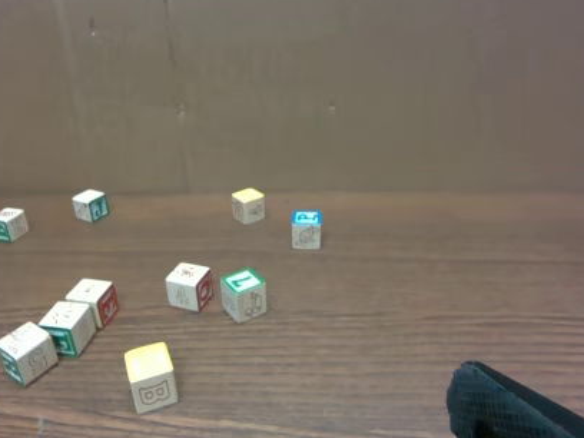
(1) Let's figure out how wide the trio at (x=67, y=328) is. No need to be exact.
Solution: approximately 4 cm
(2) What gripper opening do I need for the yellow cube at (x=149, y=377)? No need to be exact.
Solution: approximately 3 cm
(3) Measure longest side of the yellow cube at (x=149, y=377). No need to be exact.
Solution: approximately 4 cm
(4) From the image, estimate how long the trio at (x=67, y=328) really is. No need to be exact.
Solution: approximately 10 cm
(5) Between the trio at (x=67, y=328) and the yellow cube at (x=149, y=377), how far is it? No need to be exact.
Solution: approximately 9 cm
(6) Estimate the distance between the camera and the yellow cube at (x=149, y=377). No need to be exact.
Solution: approximately 30 cm
